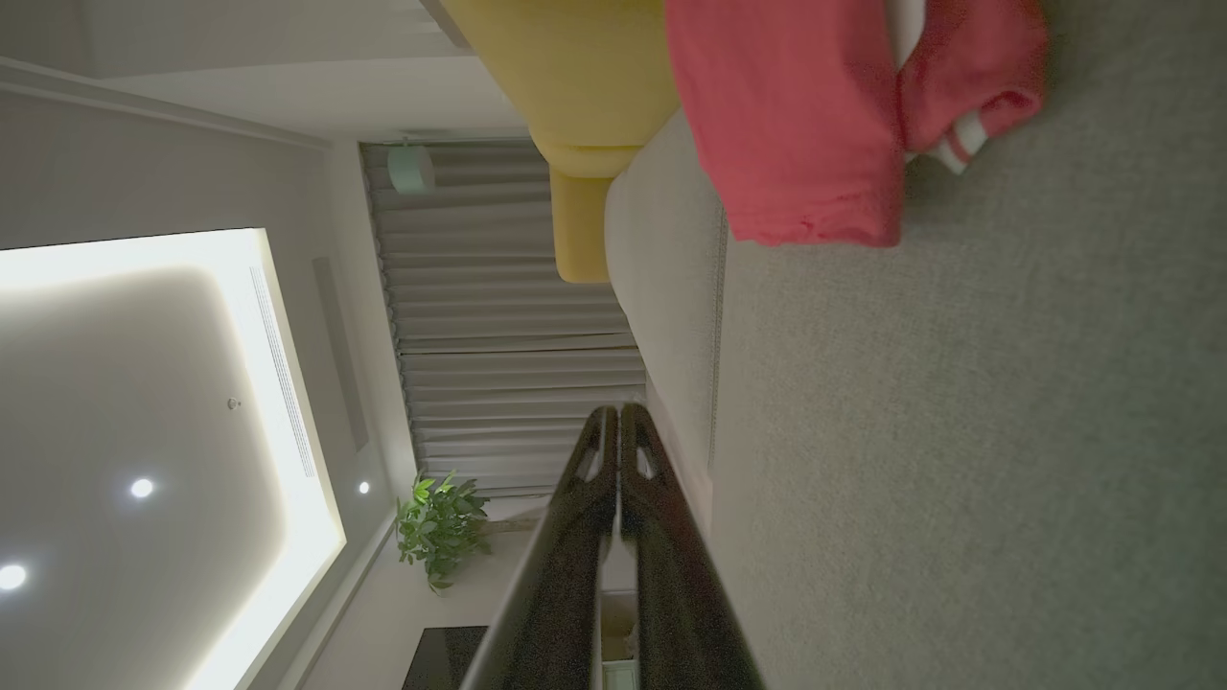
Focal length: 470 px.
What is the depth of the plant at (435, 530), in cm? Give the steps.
Real span: about 70.0 cm
Opposite edges: (400, 560), (477, 496)
Span in pixels = sqrt((477 - 400)^2 + (560 - 496)^2) = 100 px
Distance from the camera = focal length * real span / span in pixels = 470 * 70.0 / 100 = 329.0 cm
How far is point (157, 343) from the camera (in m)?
2.07
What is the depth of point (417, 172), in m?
2.88
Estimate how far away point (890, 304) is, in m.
0.17
